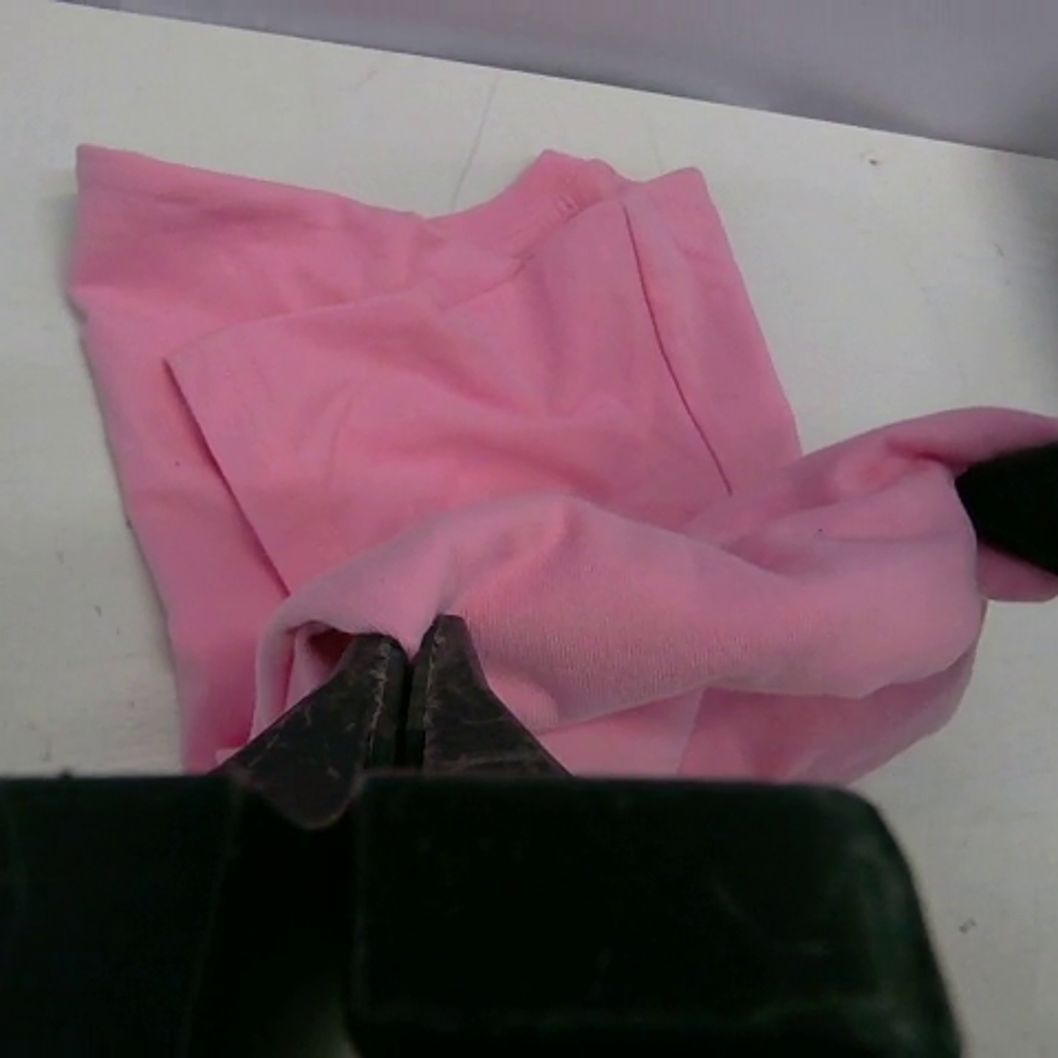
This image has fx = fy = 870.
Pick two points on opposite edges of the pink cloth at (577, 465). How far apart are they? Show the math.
Physical size ≈ 22.4 cm
Opposite edges: (116, 457), (954, 472)
Apparent size = sqrt((954 - 116)^2 + (472 - 457)^2) = 838 px
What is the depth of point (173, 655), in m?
0.240
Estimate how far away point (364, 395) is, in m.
0.277
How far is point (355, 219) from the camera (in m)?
0.298
